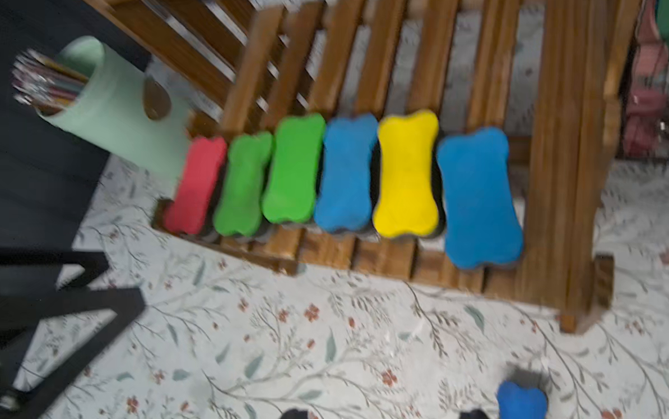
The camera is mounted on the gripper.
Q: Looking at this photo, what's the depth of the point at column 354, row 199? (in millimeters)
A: 228 mm
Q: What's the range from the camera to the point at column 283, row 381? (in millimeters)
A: 401 mm
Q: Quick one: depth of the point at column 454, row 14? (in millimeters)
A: 258 mm
